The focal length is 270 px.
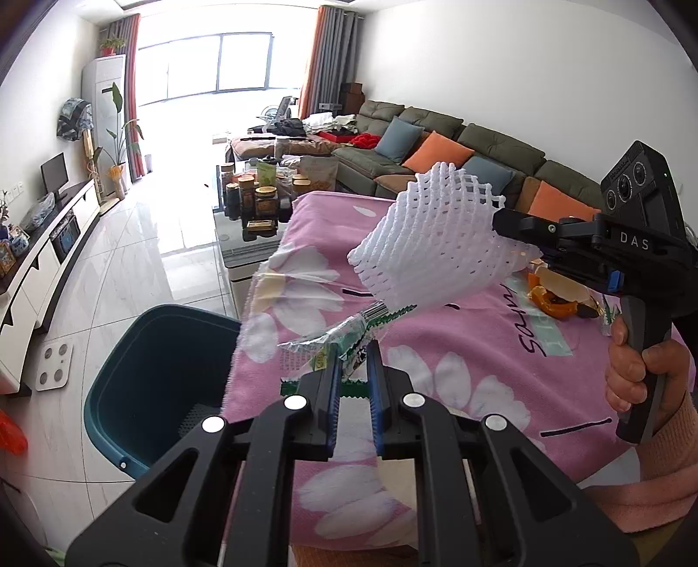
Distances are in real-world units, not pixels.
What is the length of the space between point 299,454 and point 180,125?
4801 millimetres

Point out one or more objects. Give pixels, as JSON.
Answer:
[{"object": "green snack wrapper", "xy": [336, 343]}, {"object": "teal bin", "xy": [144, 375]}, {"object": "white foam fruit net", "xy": [432, 244]}]

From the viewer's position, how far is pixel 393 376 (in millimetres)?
92

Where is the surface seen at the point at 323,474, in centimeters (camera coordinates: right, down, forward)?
(-1.7, 11.2, 12.4)

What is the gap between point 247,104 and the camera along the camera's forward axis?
3.550 meters

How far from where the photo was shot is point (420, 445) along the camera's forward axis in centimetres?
6.3

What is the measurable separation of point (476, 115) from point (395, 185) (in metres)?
1.105

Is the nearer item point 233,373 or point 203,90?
point 233,373

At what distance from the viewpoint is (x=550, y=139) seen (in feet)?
4.299

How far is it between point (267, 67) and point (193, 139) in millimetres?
1743

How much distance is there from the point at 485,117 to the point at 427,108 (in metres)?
0.704

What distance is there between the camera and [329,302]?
0.794 ft

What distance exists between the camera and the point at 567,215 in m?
1.111

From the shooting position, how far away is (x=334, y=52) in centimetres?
260.0

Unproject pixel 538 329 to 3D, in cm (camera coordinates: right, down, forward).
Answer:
(21.4, 5.6, 25.2)

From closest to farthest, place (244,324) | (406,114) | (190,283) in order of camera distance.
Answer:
(244,324) < (190,283) < (406,114)

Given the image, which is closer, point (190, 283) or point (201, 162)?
point (190, 283)

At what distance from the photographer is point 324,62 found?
265.6 cm
